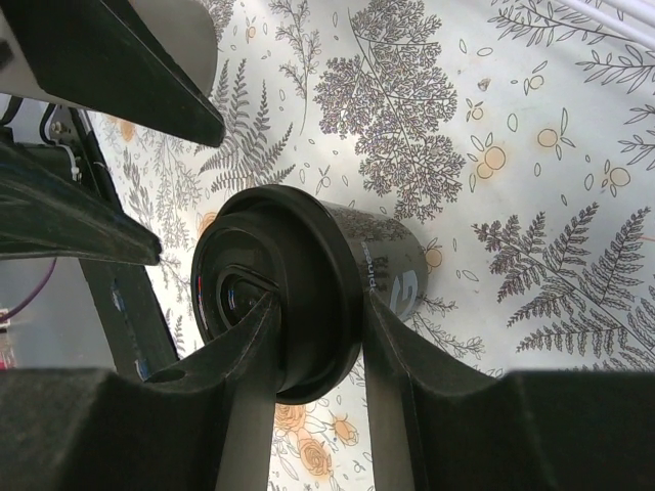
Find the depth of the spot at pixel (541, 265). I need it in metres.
0.189 metres
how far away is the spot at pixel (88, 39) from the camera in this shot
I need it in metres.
0.133 metres
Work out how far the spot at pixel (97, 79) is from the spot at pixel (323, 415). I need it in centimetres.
23.6 centimetres
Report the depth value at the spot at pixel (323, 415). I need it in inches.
10.9 inches
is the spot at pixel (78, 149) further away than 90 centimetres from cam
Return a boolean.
false
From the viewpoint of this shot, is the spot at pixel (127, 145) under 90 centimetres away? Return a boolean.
true
